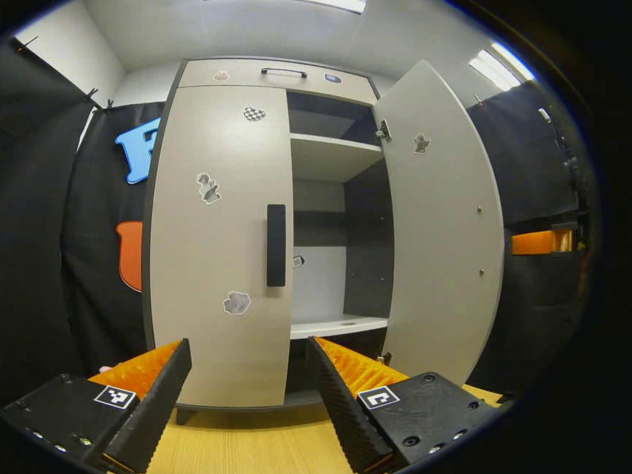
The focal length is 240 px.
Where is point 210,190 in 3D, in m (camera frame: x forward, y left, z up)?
(0.337, 0.166, 0.087)

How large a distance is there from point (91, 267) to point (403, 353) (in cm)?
98.7

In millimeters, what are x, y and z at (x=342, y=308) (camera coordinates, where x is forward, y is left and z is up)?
(745, -100, -269)

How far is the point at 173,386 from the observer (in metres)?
0.079

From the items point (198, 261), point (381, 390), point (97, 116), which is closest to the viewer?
point (381, 390)

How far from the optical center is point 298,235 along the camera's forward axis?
0.698 m

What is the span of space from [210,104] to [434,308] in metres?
0.595

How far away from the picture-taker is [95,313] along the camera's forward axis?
1.653 feet

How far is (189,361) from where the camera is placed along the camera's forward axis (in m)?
0.115

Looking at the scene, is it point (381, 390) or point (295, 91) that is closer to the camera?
point (381, 390)

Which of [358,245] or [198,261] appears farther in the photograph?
[358,245]

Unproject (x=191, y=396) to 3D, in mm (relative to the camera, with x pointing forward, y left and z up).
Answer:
(292, 206, -348)

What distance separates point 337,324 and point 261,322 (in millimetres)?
219

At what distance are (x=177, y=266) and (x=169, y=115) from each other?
0.330m

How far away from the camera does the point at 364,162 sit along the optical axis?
1.867ft

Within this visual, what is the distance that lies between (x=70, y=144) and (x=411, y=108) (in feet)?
3.549

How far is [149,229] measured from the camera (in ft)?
0.968

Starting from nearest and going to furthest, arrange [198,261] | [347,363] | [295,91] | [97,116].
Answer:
[347,363] → [198,261] → [295,91] → [97,116]

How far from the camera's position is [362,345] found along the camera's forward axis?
56.5 cm

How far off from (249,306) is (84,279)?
2.331ft

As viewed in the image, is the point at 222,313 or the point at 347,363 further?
the point at 222,313

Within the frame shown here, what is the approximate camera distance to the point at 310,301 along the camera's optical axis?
0.715 metres

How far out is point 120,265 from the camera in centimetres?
58.8
